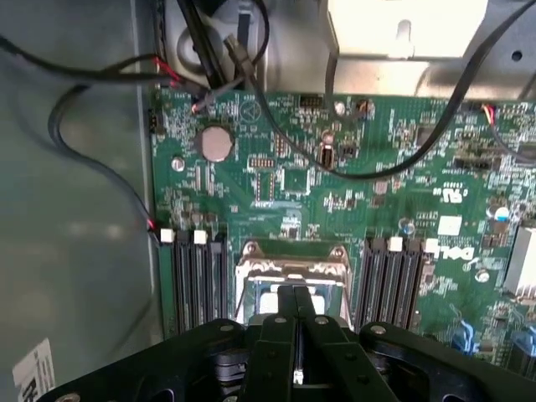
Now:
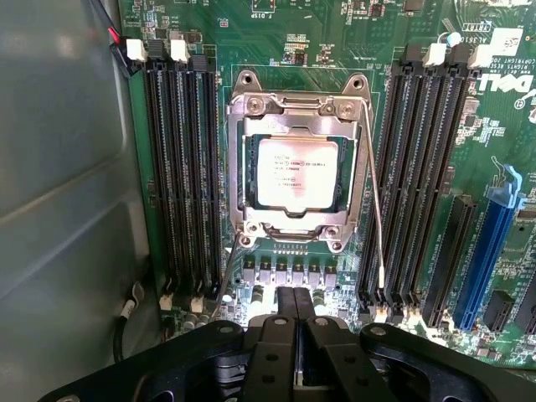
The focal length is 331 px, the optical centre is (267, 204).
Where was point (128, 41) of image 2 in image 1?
[162, 230]
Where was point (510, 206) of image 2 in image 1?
[466, 349]
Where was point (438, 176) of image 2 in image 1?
[407, 319]
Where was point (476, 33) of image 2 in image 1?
[427, 219]
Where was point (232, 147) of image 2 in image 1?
[239, 296]
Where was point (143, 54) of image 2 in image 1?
[172, 237]
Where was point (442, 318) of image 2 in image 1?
out of view
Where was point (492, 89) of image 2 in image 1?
[444, 257]
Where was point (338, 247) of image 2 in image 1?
hidden
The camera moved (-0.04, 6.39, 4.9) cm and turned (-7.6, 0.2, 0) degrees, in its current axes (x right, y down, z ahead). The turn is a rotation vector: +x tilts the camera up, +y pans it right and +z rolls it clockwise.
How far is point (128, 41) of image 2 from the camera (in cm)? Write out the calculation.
Same point in image 1: (162, 230)
Lens distortion: small
Corrected for the turn = (162, 230) rotated by (7.6, -0.2, 0) degrees = (161, 186)
Parallax in y = 186 - 41 = 145 px
Pixels from centre = 186 - 204 = -18 px
Depth = (focal length × move down - pixels from centre × move ahead) / parallax = (331 × 6.39 - (-18) × 4.9) / 145 = (2115.09 - (-88.2)) / 145 = 2203.29 / 145 = 15.2 cm
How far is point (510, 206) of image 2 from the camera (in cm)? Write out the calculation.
Same point in image 1: (466, 349)
Lens distortion: small
Corrected for the turn = (466, 349) rotated by (7.6, -0.2, 0) degrees = (455, 299)
Parallax in y = 299 - 206 = 93 px
Pixels from centre = 299 - 204 = 95 px
Depth = (focal length × move down - pixels from centre × move ahead) / parallax = (331 × 6.39 - 95 × 4.9) / 93 = (2115.09 - 465.5) / 93 = 1649.59 / 93 = 17.7 cm
